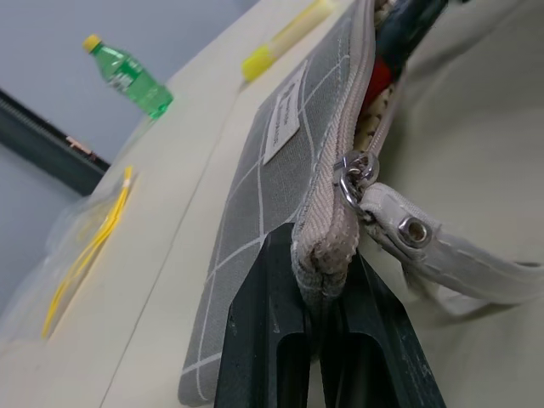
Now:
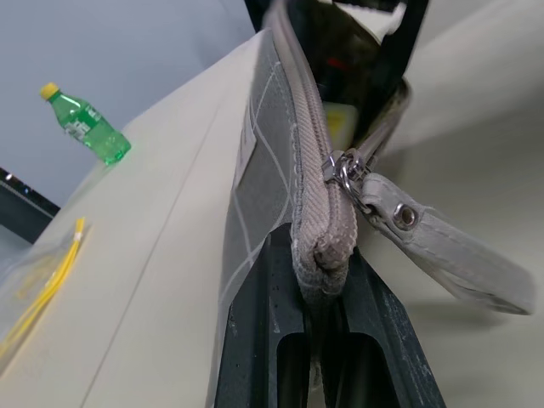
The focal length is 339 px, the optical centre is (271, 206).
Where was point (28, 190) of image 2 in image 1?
[80, 148]
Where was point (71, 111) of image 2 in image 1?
[113, 63]
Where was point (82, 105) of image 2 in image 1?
[123, 57]
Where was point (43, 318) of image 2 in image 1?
[100, 256]
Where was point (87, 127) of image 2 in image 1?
[130, 79]
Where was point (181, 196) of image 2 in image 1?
[223, 136]
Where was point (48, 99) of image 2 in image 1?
[91, 52]
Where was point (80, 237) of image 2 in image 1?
[128, 184]
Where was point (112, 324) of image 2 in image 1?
[160, 256]
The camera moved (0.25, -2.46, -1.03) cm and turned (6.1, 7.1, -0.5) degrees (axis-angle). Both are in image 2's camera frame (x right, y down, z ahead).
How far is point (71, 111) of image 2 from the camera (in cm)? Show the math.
Same point in image 1: (113, 63)
Lens distortion: small
With the camera's turn undone = (113, 63) rotated by (-6.1, -7.1, 0.5) degrees = (67, 94)
Disparity in y = 94 − 111 = -17 px
Pixels from centre = 94 − 206 = -112 px
Depth = (focal length × move down − pixels from centre × move ahead) / disparity = (339 × (-2.46) − (-112) × (-1.03)) / (-17) = (-833.94 − 115.36) / (-17) = -949.3 / (-17) = 55.8 cm
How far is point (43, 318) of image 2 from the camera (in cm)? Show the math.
Same point in image 1: (100, 256)
Lens distortion: small
With the camera's turn undone = (100, 256) rotated by (-6.1, -7.1, 0.5) degrees = (38, 297)
Disparity in y = 297 − 318 = -21 px
Pixels from centre = 297 − 206 = 91 px
Depth = (focal length × move down − pixels from centre × move ahead) / disparity = (339 × (-2.46) − 91 × (-1.03)) / (-21) = (-833.94 − (-93.73)) / (-21) = -740.21 / (-21) = 35.2 cm
